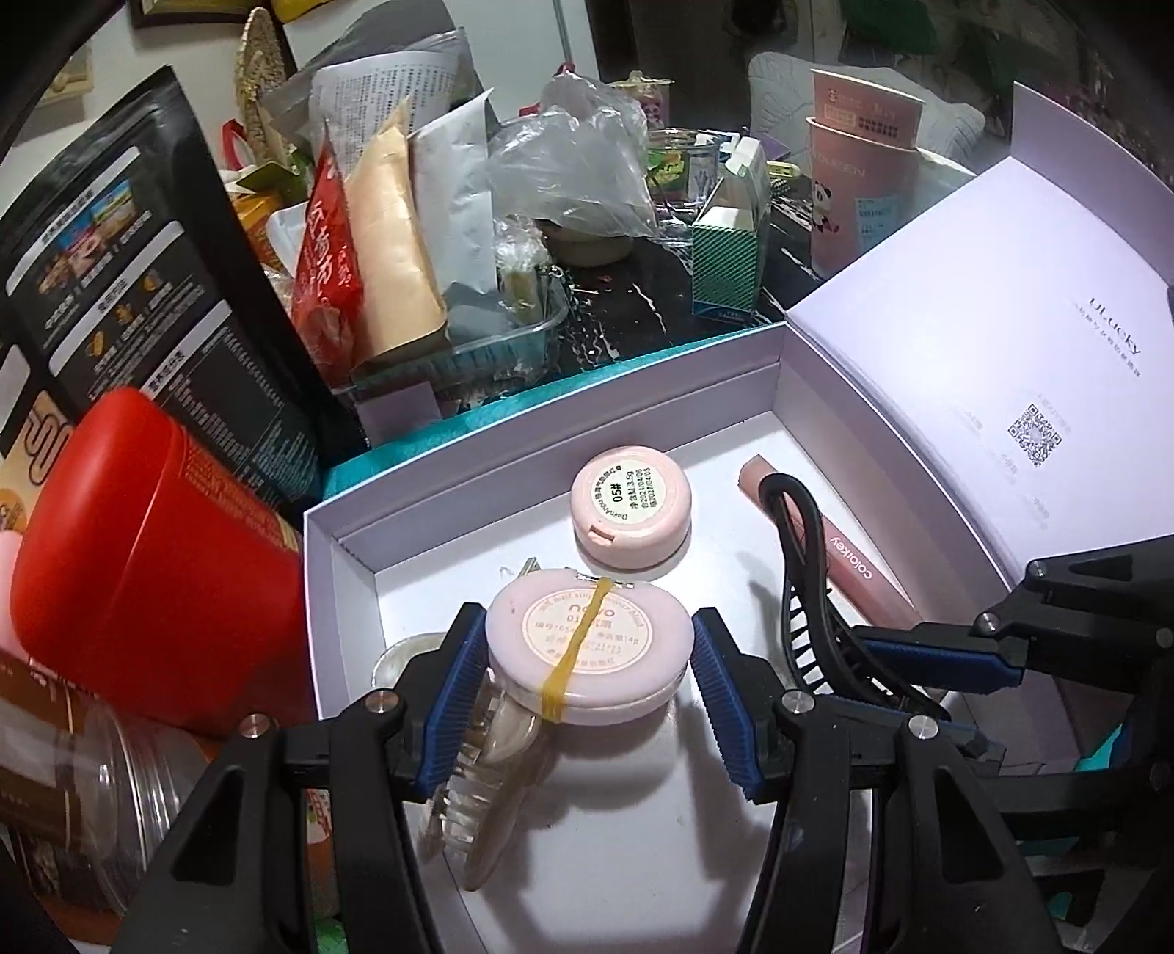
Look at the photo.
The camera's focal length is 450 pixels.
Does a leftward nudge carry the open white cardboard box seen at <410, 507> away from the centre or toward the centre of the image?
away from the centre
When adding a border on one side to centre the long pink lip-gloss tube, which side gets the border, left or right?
right
